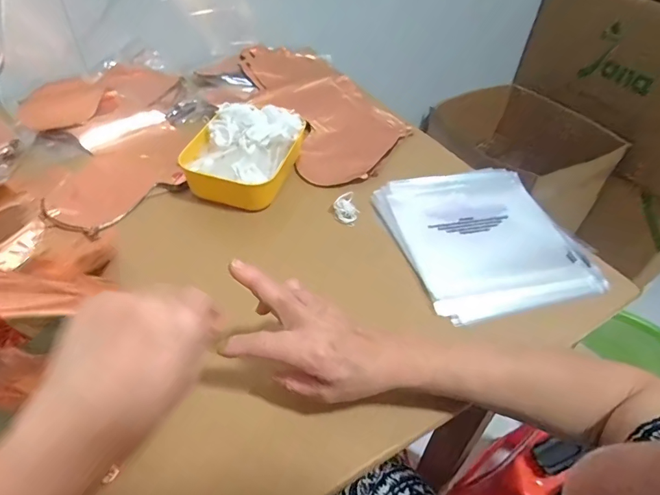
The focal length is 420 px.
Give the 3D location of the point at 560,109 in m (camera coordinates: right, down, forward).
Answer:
(0.746, -0.446, 1.364)

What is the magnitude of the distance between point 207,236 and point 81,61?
499 mm

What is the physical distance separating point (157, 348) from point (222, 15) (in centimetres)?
80.0

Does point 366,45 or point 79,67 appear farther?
point 366,45

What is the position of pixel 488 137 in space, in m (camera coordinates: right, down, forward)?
(0.551, -0.383, 1.458)

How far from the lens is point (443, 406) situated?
0.402 m

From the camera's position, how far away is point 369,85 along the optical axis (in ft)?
4.275

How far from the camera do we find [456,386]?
1.179ft

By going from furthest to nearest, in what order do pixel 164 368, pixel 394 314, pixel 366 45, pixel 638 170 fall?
pixel 638 170 > pixel 366 45 > pixel 394 314 > pixel 164 368

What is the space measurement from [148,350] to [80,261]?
343mm

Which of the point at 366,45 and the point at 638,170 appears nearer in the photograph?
the point at 366,45

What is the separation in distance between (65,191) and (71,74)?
31.2 cm

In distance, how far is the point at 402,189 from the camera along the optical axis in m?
0.600

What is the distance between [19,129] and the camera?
65.5cm

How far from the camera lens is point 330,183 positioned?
0.629 meters

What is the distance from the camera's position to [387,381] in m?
0.347

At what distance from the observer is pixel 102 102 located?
0.719 meters

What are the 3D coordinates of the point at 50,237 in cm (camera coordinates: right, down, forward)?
(-35.3, -1.3, 52.3)

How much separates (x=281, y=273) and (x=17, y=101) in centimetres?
60.1

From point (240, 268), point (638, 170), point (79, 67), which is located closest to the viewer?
point (240, 268)

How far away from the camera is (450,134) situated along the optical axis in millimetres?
1382

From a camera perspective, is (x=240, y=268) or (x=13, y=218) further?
(x=13, y=218)

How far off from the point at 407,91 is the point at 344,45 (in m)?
0.249
